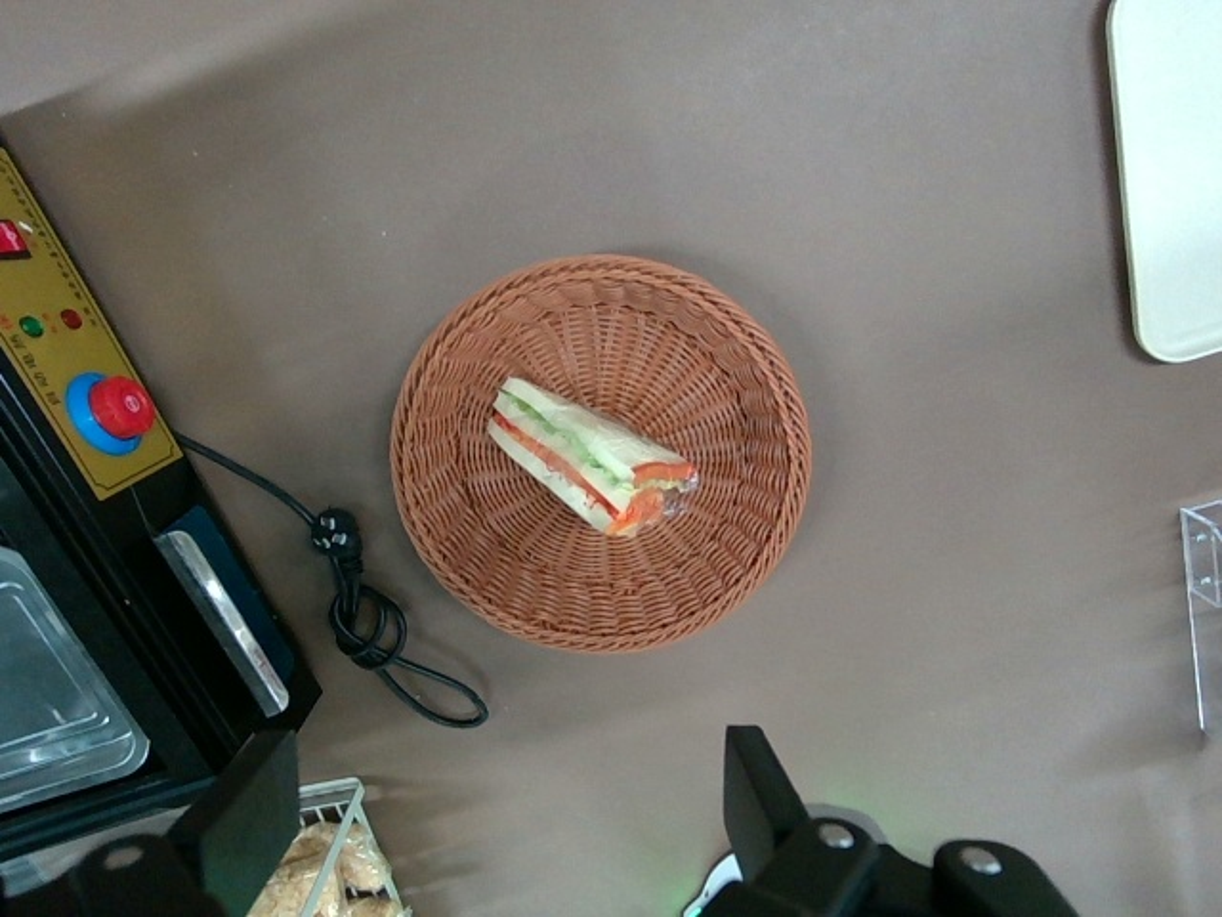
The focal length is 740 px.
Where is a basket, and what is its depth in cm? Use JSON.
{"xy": [736, 365], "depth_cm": 51.7}
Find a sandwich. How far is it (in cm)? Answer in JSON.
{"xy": [589, 459], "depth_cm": 49.5}
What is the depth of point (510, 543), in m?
0.56
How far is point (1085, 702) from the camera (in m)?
0.62
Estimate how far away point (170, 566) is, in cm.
46.8
